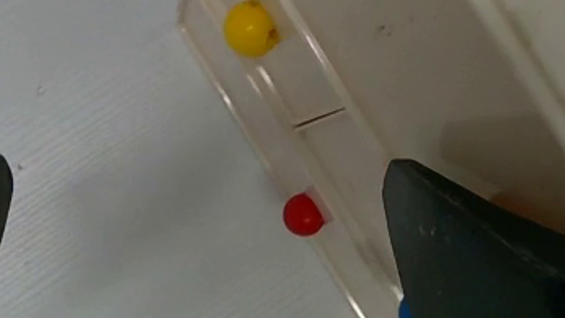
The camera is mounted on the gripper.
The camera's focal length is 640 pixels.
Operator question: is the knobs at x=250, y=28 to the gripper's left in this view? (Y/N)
N
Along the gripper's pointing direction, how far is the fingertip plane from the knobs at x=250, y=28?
5.8 cm
